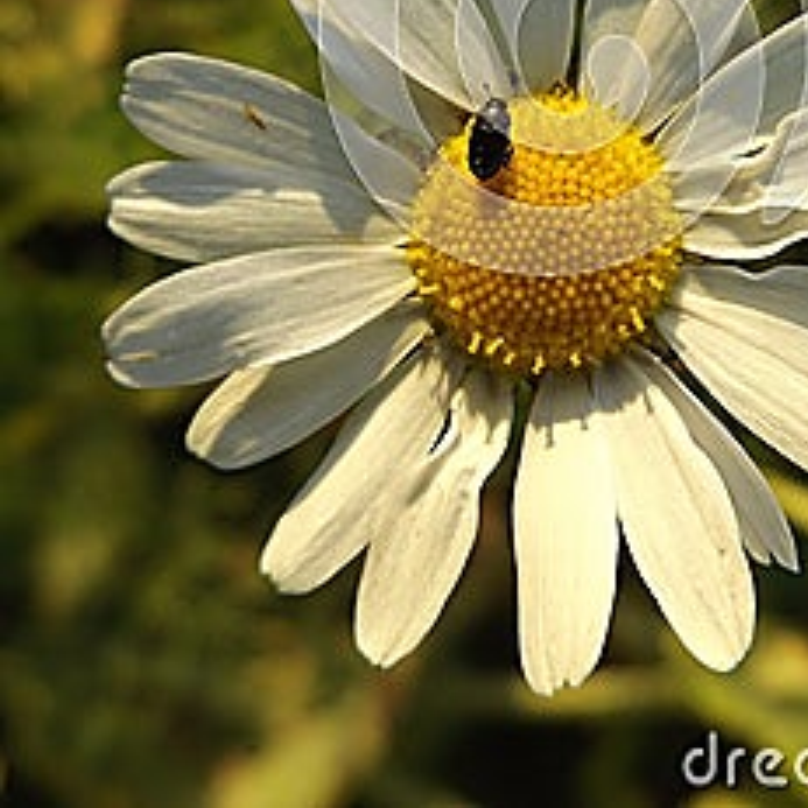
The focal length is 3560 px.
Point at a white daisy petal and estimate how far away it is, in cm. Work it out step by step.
Position in the image: (676, 515)
Endpoints: (617, 362), (732, 662)
Size in the image = √((732 − 617)² + (662 − 362)²) = 321 px
Real size ≈ 1.3 cm
Depth = focal length × real size / size in the image = 3560 × 1.3 / 321 = 14.4 cm
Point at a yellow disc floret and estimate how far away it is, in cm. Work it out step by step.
Position in the image: (547, 239)
Endpoints: (452, 341), (641, 138)
Size in the image = √((641 − 452)² + (341 − 138)²) = 277 px
Real size ≈ 1.2 cm
Depth = focal length × real size / size in the image = 3560 × 1.2 / 277 = 15.4 cm
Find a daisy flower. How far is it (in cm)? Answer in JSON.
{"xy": [547, 236], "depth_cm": 15.3}
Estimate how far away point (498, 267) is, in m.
0.152
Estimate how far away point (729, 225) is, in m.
0.154
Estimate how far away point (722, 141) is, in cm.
15.4
